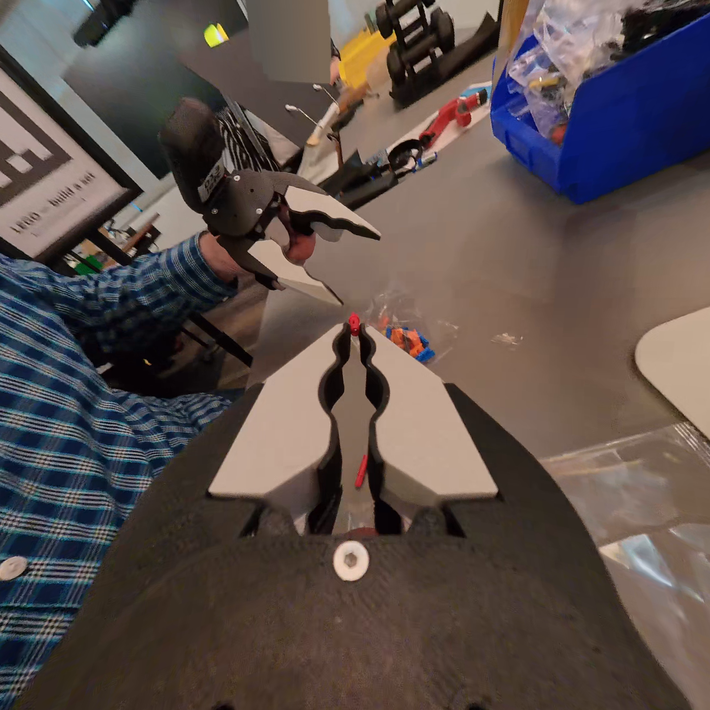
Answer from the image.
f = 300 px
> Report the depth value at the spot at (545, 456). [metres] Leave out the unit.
0.177
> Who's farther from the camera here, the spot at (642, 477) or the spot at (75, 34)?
spot at (75, 34)
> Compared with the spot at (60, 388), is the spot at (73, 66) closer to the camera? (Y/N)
N
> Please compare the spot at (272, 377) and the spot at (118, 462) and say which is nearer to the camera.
spot at (272, 377)
